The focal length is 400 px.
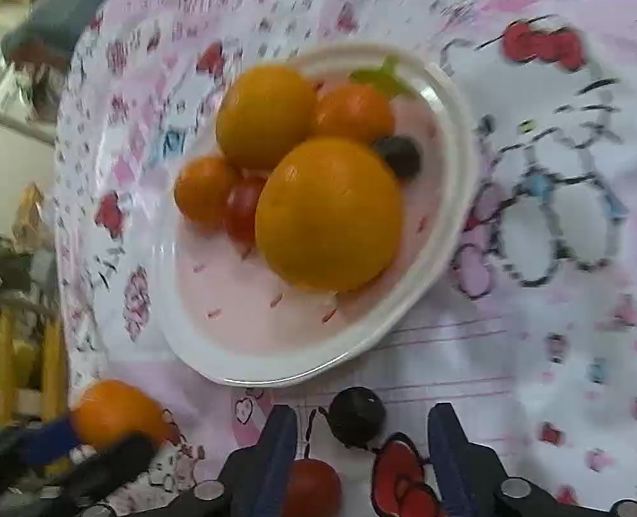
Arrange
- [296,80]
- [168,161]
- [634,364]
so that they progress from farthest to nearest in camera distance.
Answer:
[168,161] > [296,80] > [634,364]

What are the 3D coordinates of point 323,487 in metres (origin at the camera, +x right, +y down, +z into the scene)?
(0.000, 0.093, 0.143)

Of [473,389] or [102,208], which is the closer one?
[473,389]

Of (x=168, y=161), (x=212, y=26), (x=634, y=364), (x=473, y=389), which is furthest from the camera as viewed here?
(x=212, y=26)

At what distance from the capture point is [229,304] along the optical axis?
21.6 centimetres

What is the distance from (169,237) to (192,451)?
0.435 feet

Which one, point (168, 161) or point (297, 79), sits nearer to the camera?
point (297, 79)

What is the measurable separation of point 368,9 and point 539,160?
17.3 cm

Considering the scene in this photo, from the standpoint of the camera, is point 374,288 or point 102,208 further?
point 102,208

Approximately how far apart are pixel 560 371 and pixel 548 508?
0.07 meters

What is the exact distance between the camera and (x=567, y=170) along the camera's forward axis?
0.414 feet

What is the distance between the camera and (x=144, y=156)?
317 mm

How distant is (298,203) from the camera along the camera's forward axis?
14.6cm

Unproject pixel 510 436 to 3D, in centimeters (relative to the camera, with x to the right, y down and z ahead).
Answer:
(6.8, 6.2, 11.8)

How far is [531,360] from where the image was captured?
12.4cm

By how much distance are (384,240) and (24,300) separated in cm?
153.0

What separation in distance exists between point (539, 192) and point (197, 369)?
170mm

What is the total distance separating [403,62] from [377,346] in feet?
0.47

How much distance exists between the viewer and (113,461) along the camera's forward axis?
0.12 metres

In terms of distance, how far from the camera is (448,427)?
9.5cm

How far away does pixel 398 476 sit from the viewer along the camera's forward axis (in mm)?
139

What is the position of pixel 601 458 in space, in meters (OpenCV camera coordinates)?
(0.092, 0.063, 0.093)

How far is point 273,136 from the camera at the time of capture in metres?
0.20
